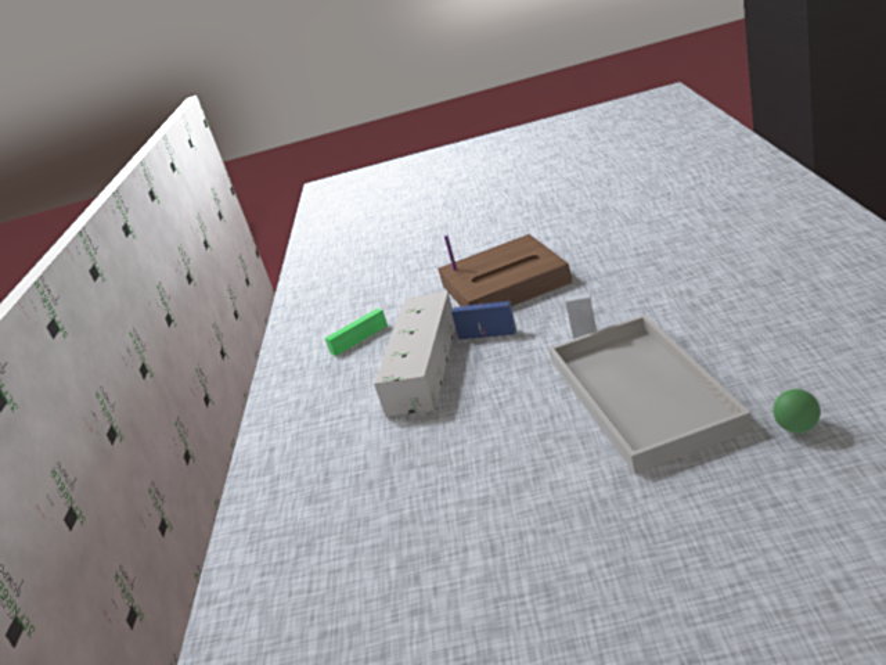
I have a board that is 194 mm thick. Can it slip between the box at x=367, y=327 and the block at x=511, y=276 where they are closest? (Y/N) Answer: N
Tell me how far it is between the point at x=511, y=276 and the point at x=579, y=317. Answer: 174 mm
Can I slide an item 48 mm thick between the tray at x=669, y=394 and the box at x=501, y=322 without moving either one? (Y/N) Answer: Y
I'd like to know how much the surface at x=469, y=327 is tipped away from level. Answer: 90°
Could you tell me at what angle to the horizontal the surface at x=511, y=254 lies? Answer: 1°
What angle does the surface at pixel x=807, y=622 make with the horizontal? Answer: 0°
